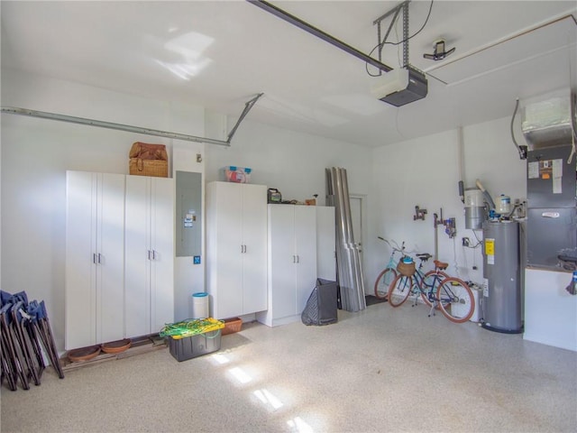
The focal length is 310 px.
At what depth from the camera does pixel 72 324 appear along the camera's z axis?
10.8 ft

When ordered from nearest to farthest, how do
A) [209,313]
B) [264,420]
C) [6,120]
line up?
[264,420]
[6,120]
[209,313]

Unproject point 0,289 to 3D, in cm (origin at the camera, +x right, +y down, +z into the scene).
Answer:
(-298, 75, 319)

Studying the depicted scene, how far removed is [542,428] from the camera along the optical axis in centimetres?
227

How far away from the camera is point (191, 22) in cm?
254

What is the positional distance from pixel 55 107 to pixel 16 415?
3.03m

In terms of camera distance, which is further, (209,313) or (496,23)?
(209,313)

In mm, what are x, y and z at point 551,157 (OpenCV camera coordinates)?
(3244, -729, 3809)

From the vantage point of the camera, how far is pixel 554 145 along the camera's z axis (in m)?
3.81

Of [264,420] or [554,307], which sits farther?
[554,307]

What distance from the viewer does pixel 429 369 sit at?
3182mm

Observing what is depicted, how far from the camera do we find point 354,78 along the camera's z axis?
140 inches

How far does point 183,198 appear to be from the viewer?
419 cm

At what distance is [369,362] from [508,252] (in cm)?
257

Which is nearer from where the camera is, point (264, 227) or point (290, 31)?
point (290, 31)

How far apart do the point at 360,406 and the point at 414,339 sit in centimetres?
179

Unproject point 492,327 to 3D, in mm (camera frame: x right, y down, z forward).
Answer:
(2859, 1559, 4320)

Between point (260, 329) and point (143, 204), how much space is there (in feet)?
7.69

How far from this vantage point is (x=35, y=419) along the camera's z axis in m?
2.39

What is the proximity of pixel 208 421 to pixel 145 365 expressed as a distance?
1291mm

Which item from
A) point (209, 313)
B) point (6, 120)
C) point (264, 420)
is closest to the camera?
point (264, 420)

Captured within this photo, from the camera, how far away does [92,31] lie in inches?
104

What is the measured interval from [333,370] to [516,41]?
360cm
